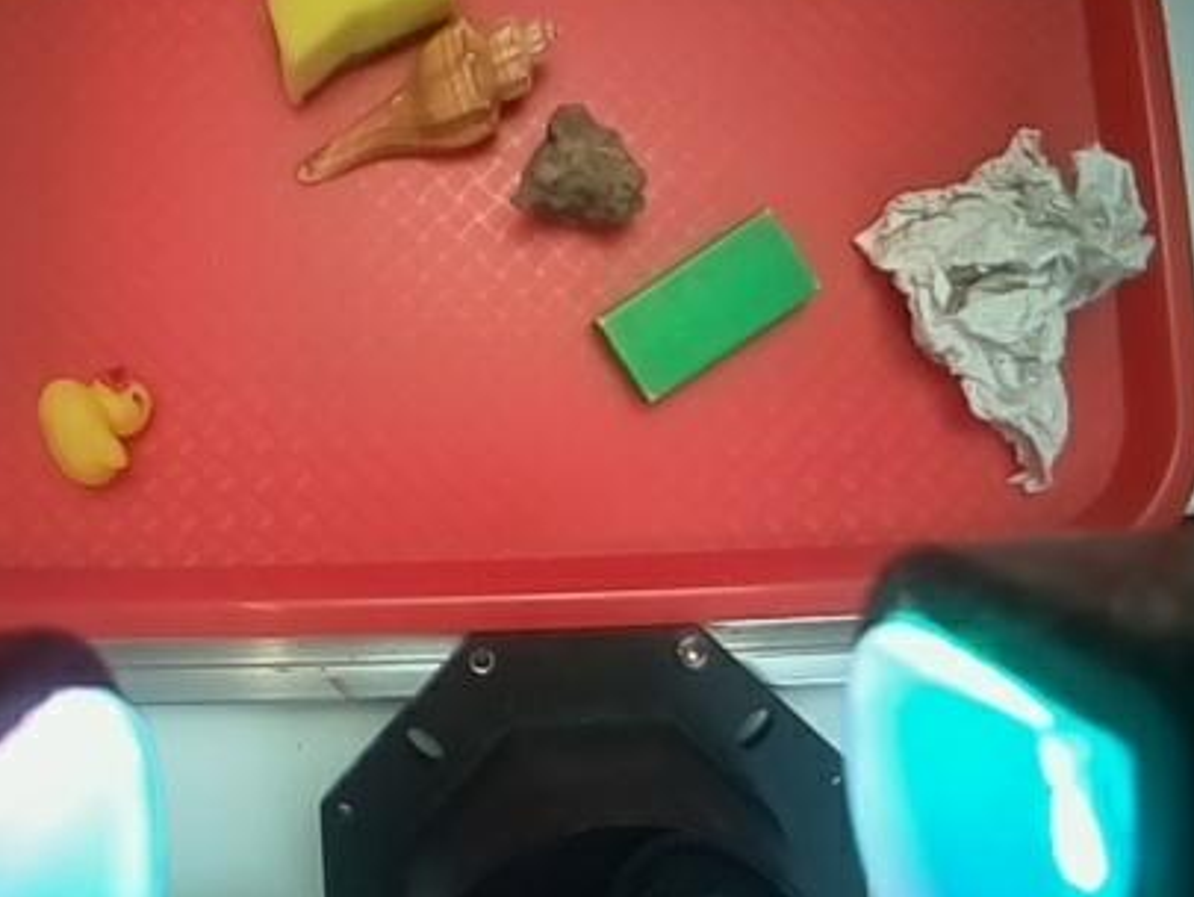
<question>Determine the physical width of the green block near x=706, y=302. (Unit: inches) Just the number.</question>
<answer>1.2</answer>
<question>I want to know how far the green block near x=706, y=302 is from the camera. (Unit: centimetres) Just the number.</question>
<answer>28.0</answer>
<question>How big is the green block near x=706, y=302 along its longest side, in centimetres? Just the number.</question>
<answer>6.2</answer>
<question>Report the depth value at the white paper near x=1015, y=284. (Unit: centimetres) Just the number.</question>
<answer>27.1</answer>
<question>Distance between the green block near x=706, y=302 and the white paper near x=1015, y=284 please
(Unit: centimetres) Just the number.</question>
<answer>8.7</answer>
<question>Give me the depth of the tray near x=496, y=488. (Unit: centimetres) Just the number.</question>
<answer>28.8</answer>
